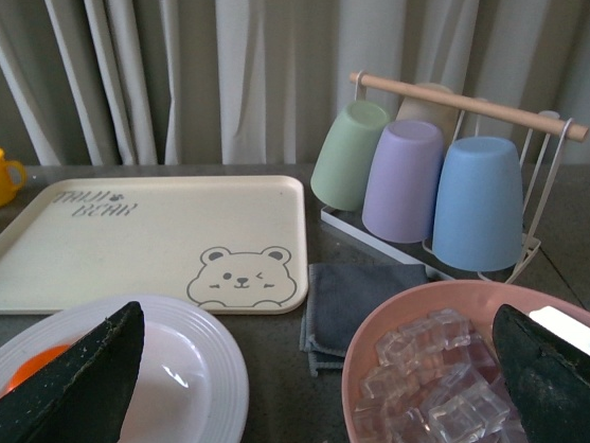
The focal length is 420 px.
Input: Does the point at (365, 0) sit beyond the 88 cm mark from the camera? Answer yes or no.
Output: no
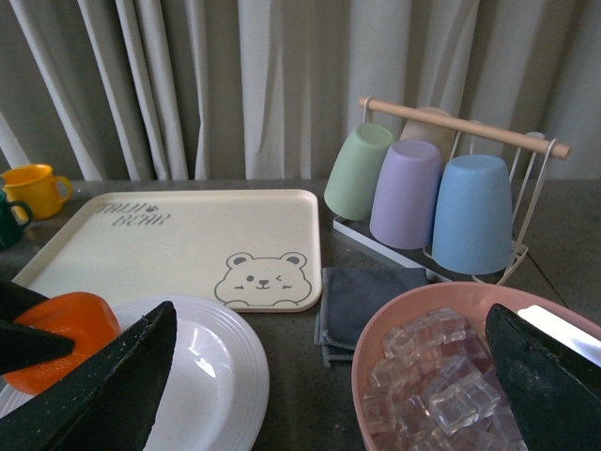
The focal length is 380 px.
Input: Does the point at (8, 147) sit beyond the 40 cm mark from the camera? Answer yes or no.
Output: yes
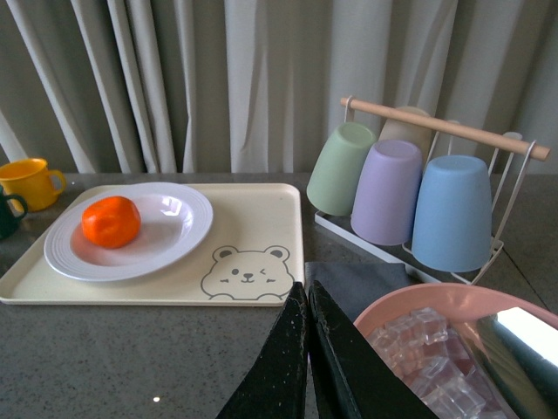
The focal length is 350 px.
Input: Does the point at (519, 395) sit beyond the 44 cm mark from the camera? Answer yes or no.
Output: no
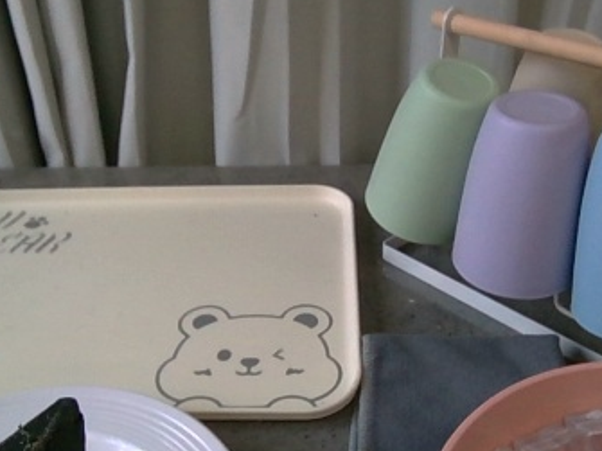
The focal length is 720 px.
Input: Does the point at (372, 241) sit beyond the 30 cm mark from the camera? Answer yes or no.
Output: yes
